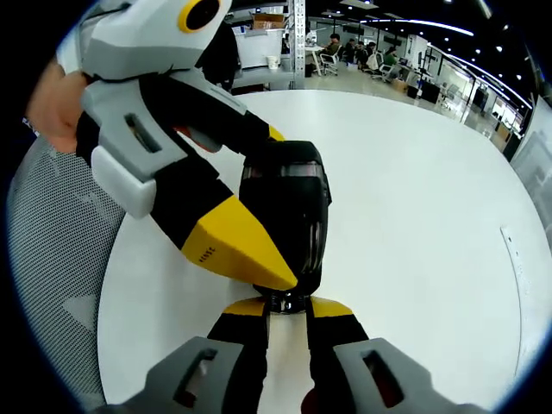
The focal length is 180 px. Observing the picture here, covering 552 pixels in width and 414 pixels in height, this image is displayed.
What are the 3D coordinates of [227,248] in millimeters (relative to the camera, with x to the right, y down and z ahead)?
(-18, 12, 57)

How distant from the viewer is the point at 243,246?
0.199ft

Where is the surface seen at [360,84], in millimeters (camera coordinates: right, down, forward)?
(1661, -2723, 2961)

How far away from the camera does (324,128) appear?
0.268 meters

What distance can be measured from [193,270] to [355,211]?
16.0cm

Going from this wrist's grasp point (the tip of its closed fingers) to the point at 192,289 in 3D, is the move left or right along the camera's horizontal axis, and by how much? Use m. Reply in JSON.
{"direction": "left", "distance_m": 0.080}

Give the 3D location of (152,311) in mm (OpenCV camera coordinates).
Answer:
(-118, 90, 115)

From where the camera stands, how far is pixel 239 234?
61mm

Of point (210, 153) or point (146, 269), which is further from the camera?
point (210, 153)

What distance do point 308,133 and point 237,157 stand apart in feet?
0.368

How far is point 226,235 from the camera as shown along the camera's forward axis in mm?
57

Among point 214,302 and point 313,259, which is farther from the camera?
point 214,302

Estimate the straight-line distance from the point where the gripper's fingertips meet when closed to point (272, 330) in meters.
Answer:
0.030

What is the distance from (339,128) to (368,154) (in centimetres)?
7.7

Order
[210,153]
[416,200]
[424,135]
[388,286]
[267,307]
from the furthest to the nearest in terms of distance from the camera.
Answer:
[424,135]
[210,153]
[416,200]
[388,286]
[267,307]

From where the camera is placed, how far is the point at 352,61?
12.517 ft

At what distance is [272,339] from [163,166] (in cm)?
12.5

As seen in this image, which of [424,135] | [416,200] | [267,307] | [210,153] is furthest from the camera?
[424,135]

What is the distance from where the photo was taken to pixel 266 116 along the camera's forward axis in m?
0.301

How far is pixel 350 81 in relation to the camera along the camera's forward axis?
9.941ft

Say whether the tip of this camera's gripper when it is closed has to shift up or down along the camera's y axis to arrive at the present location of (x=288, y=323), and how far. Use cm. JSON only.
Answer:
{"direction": "down", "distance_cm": 1.9}

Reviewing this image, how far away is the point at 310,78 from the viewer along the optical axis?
3.080 m

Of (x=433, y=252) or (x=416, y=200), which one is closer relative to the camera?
(x=433, y=252)

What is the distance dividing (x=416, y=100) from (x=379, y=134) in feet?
14.256

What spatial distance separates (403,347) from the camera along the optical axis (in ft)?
0.299

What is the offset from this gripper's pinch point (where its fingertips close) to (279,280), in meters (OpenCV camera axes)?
(-0.006, -0.033, -0.053)
